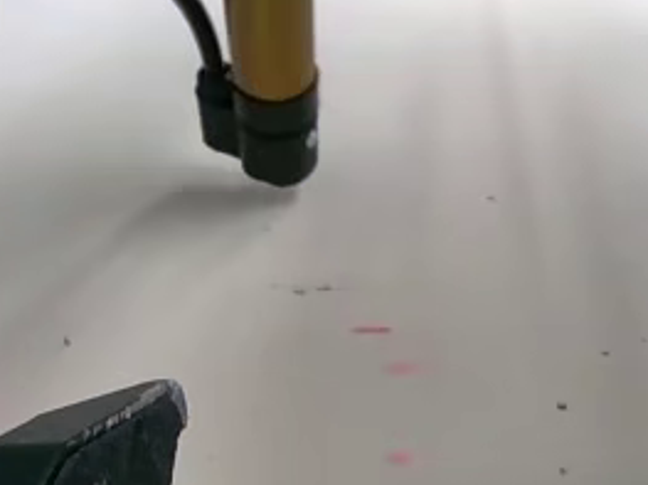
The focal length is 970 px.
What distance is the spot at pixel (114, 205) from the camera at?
36.4 cm.
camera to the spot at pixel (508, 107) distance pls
40.3 cm.
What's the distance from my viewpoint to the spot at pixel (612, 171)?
35.8 cm.
